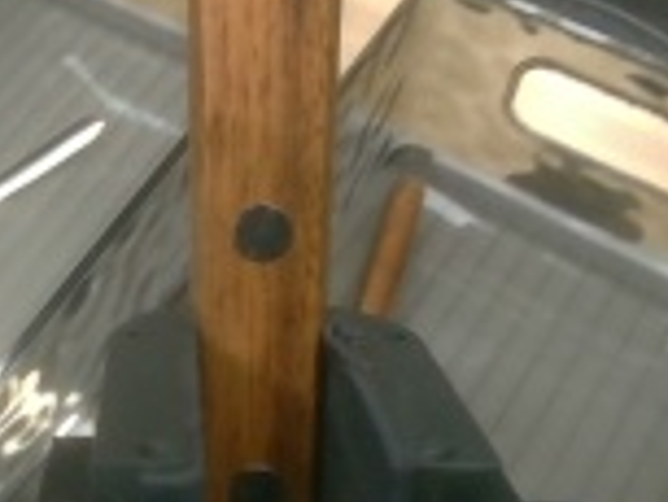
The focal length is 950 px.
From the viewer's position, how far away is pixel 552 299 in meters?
0.332

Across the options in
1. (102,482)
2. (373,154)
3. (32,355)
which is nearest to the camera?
(102,482)

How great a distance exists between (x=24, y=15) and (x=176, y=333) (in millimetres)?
326

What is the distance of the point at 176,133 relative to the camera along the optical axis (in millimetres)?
351

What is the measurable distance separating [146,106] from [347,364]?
0.948 feet

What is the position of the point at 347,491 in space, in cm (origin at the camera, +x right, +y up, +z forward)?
(0.1, -2.1, 8.2)

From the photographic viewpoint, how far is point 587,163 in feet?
1.071

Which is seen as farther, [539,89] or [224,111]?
[539,89]

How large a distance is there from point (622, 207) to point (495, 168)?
44 millimetres

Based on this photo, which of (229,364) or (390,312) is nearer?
(229,364)

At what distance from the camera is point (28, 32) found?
373 millimetres

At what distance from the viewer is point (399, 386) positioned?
8.2cm

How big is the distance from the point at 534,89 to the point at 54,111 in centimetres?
17.1

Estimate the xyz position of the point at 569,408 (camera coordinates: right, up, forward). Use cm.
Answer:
(7.2, -5.0, 31.1)

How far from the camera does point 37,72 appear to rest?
1.188 ft

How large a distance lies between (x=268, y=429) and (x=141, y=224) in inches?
6.94

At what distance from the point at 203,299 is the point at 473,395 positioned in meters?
0.237

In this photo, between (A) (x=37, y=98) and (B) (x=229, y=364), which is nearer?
(B) (x=229, y=364)

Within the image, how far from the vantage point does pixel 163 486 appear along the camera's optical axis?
0.223ft

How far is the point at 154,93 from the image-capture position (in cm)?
36.1

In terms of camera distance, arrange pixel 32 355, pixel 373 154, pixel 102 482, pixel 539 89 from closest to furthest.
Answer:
pixel 102 482, pixel 32 355, pixel 539 89, pixel 373 154

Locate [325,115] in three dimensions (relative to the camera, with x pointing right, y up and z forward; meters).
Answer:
(-0.001, 0.011, 0.081)

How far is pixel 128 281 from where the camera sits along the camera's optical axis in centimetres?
25.5
